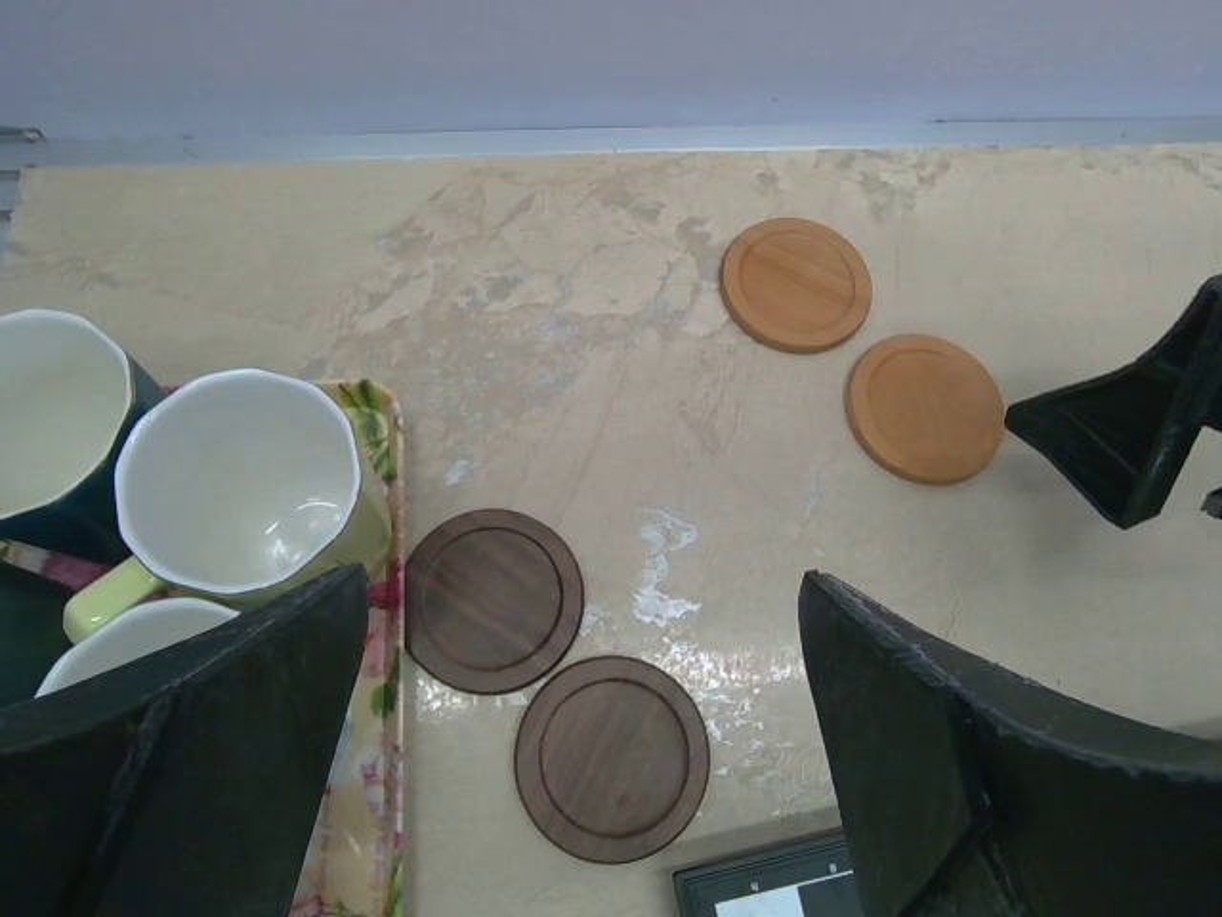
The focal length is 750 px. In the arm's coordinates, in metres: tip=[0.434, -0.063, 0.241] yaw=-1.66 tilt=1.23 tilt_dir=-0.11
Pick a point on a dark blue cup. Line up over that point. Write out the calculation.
Dark blue cup: at (73, 392)
Where the gripper would land: (575, 691)
Gap right in the picture ≈ -0.190 m
Gap up in the picture ≈ 0.094 m
Picture right, in the arm's axes = (cos(yaw), sin(yaw)) = (cos(-1.66), sin(-1.66)) = (-0.089, -0.996)
Picture up, in the arm's axes = (-sin(yaw), cos(yaw)) = (0.996, -0.089)
Move = gap right × picture right + gap up × picture up = -0.190 × (-0.089, -0.996) + 0.094 × (0.996, -0.089) = (0.111, 0.181) m
New position = tip + move = (0.434, -0.063) + (0.111, 0.181) = (0.545, 0.118) m
Length of the move = √(0.111² + 0.181²) = 0.212 m
Lined up already (within 0.02 m)? 0.212 ≥ 0.02, so no
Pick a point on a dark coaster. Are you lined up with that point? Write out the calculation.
Dark coaster: at (613, 744)
Where the gripper would land: (575, 691)
Gap right in the picture ≈ 0.018 m
Gap up in the picture ≈ -0.023 m
Picture right, in the arm's axes = (cos(yaw), sin(yaw)) = (cos(-1.66), sin(-1.66)) = (-0.089, -0.996)
Picture up, in the arm's axes = (-sin(yaw), cos(yaw)) = (0.996, -0.089)
Move = gap right × picture right + gap up × picture up = 0.018 × (-0.089, -0.996) + (-0.023) × (0.996, -0.089) = (-0.025, -0.016) m
New position = tip + move = (0.434, -0.063) + (-0.025, -0.016) = (0.409, -0.079) m
Length of the move = √((-0.025)² + (-0.016)²) = 0.030 m
Lined up (within 0.02 m)? 0.030 ≥ 0.02, so no
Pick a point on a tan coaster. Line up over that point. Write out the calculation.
Tan coaster: at (795, 277)
Where the gripper would land: (575, 691)
Gap right in the picture ≈ 0.123 m
Gap up in the picture ≈ 0.234 m
Picture right, in the arm's axes = (cos(yaw), sin(yaw)) = (cos(-1.66), sin(-1.66)) = (-0.089, -0.996)
Picture up, in the arm's axes = (-sin(yaw), cos(yaw)) = (0.996, -0.089)
Move = gap right × picture right + gap up × picture up = 0.123 × (-0.089, -0.996) + 0.234 × (0.996, -0.089) = (0.222, -0.143) m
New position = tip + move = (0.434, -0.063) + (0.222, -0.143) = (0.656, -0.206) m
Length of the move = √(0.222² + (-0.143)²) = 0.264 m
Lined up already (within 0.02 m)? 0.264 ≥ 0.02, so no
